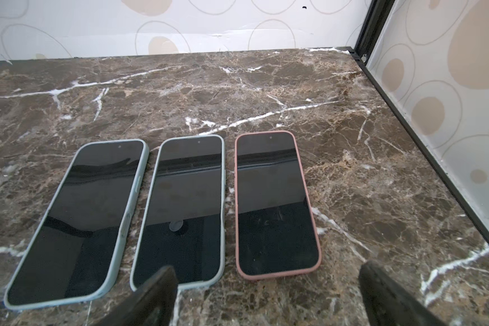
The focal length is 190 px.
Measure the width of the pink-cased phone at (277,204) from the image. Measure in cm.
The pink-cased phone at (277,204): about 7.2 centimetres.
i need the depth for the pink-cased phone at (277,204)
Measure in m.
0.184 metres.
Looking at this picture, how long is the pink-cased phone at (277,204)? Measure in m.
0.148 metres end to end.
